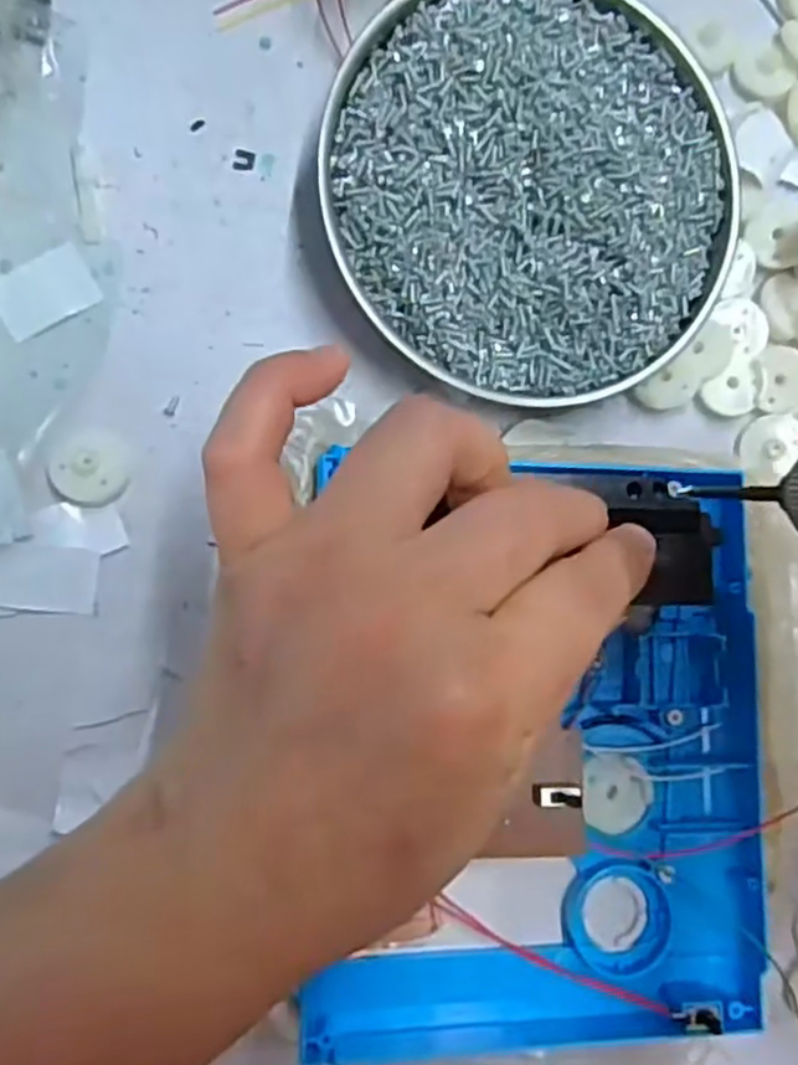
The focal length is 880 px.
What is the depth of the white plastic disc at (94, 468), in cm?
26.7
